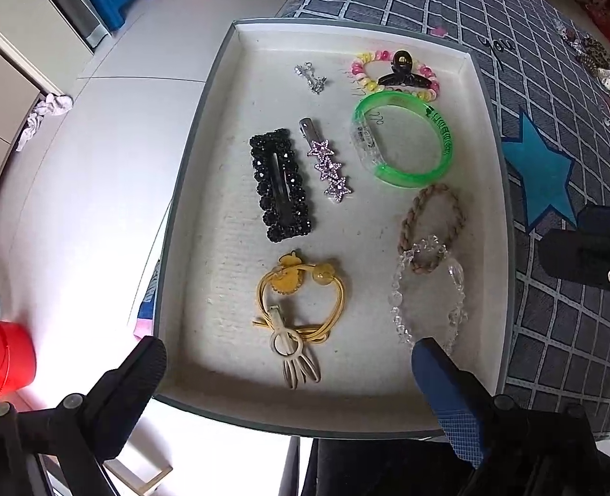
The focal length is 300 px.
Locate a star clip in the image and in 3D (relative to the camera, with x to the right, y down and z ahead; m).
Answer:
(328, 164), at (0.016, -0.055, 0.188)

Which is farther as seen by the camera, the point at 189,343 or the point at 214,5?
the point at 214,5

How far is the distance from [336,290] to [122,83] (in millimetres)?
1238

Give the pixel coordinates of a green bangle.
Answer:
(404,142)

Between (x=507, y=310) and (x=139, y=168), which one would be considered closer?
(x=507, y=310)

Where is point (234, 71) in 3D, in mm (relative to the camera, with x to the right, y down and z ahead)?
(-58, -150, 212)

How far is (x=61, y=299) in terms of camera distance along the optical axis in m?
0.739

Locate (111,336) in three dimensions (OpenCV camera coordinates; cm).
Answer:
(-58.2, 26.7, 72.6)

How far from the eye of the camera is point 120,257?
76.8cm

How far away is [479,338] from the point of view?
0.567 ft

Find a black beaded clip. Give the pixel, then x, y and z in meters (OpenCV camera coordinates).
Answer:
(282, 186), at (-0.014, -0.040, 0.186)

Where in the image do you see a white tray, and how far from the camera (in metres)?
[483, 85], 0.181 metres

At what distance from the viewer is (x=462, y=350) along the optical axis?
172 millimetres

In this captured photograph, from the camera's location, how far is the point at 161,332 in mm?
151

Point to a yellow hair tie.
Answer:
(299, 296)

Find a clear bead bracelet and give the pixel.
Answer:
(428, 296)

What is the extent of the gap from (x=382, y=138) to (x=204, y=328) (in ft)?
0.594

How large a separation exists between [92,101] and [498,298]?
138.7 cm

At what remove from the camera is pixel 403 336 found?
17.4cm

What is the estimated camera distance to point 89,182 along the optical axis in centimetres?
81.0

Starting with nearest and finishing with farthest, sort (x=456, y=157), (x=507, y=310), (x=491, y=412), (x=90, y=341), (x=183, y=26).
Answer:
(x=491, y=412)
(x=507, y=310)
(x=456, y=157)
(x=90, y=341)
(x=183, y=26)

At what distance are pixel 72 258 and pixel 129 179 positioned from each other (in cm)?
33.8

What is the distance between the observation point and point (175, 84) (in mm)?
876
